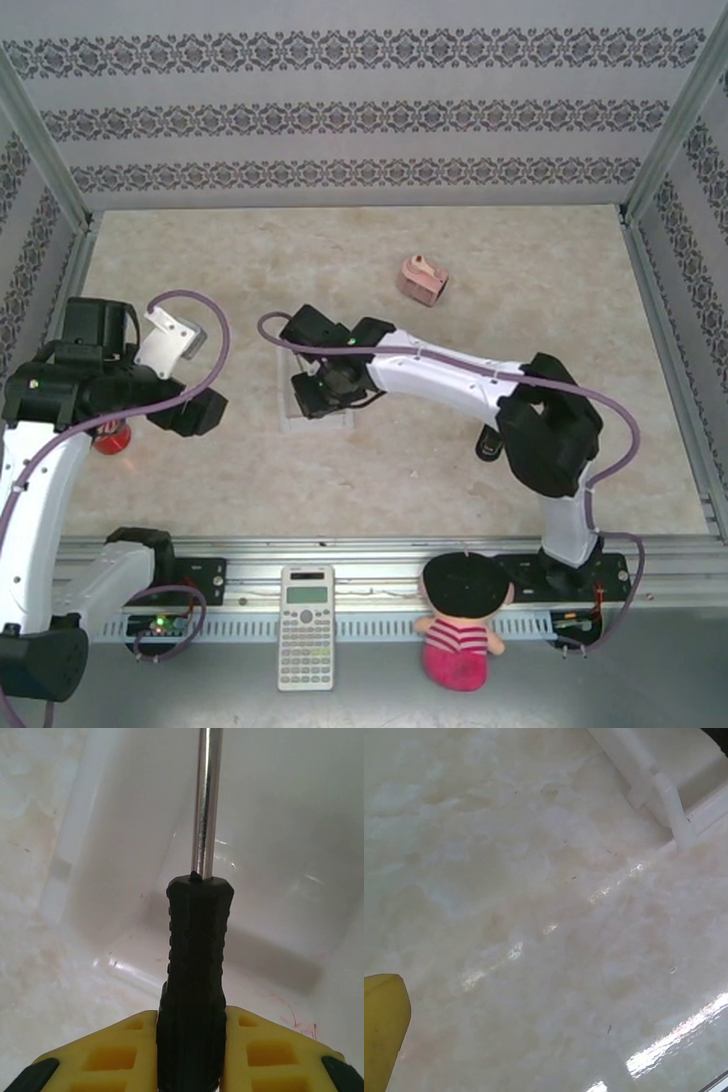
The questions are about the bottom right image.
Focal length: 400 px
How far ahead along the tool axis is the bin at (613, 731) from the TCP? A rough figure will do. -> 20 centimetres
